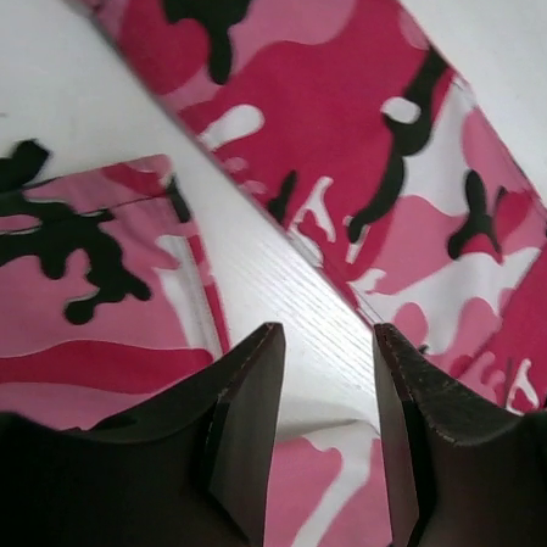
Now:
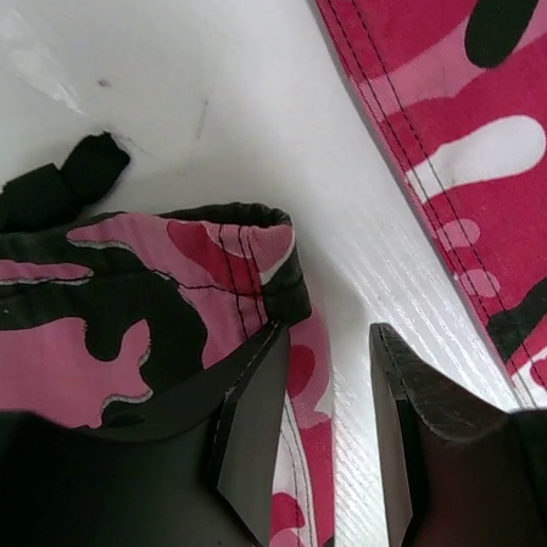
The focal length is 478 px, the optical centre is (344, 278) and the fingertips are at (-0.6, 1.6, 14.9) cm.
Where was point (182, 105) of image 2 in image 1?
[57, 121]
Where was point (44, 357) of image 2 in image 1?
[11, 285]
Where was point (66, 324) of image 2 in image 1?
[23, 260]
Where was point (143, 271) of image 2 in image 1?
[73, 217]
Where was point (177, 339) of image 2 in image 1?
[105, 254]
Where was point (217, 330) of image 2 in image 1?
[129, 242]
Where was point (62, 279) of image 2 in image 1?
[17, 230]
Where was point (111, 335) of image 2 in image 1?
[58, 262]
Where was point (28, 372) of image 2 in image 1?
[1, 297]
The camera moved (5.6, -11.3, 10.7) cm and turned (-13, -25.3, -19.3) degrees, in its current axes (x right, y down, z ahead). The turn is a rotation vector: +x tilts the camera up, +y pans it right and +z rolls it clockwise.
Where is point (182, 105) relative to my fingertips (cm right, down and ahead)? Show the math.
Same point in image 1: (57, 121)
Lens distortion: small
Without the rotation = (57, 121) rotated by (13, 25.3, 19.3) degrees = (358, -35)
Shift in x = 358 − 182 = 176 px
Pixels from centre = 358 − 344 = 14 px
Depth = (focal length × move right − pixels from centre × move ahead) ÷ shift = (478 × 5.6 − 14 × 10.7) ÷ 176 = (2676.8 − 149.8) ÷ 176 = 2527 ÷ 176 = 14.4 cm
Right of the camera = (x − centre x) × depth ÷ focal length = (182 − 344) × 14.4 ÷ 478 = -4.9 cm
Down from the camera = (y − centre y) × depth ÷ focal length = (105 − 278) × 14.4 ÷ 478 = -5.2 cm
Offset = (right, down, depth) − fingertips = (-4.9, -5.2, 14.4) − (-0.6, 1.6, 14.9) = (-4.3, -6.8, -0.5) cm
Between the fingers? no
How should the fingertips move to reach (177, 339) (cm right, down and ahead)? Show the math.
Same point in image 1: (105, 254)
Lens distortion: small
Without the rotation = (105, 254) rotated by (13, 25.3, 19.3) degrees = (363, 110)
Shift in y = 110 − 339 = -229 px
Pixels from centre = 110 − 278 = -168 px
Depth = (focal length × move down − pixels from centre × move ahead) ÷ shift = (478 × (-11.3) − (-168) × 10.7) ÷ (-229) = (-5401.4 − (-1797.6)) ÷ (-229) = -3603.8 ÷ (-229) = 15.7 cm
Right of the camera = (x − centre x) × depth ÷ focal length = (177 − 344) × 15.7 ÷ 478 = -5.5 cm
Down from the camera = (y − centre y) × depth ÷ focal length = (339 − 278) × 15.7 ÷ 478 = 2.0 cm
Offset = (right, down, depth) − fingertips = (-5.5, 2.0, 15.7) − (-0.6, 1.6, 14.9) = (-4.9, 0.4, 0.8) cm
Between the fingers? maybe
